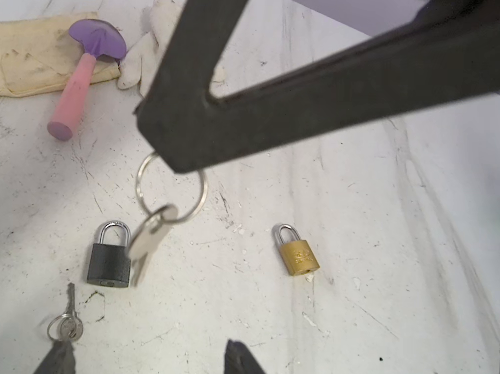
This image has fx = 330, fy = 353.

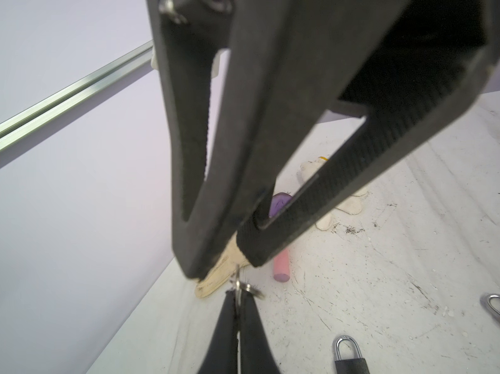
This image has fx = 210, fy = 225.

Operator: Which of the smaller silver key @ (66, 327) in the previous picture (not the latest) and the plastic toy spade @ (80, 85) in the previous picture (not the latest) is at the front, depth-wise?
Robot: the smaller silver key
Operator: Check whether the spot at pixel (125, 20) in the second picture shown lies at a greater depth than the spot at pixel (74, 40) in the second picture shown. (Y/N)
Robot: Y
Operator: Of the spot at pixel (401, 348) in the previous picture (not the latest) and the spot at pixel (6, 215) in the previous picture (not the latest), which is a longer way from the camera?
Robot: the spot at pixel (401, 348) in the previous picture (not the latest)
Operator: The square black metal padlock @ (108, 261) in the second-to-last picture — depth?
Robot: 239 millimeters
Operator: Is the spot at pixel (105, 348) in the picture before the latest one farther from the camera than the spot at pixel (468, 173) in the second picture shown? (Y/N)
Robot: N
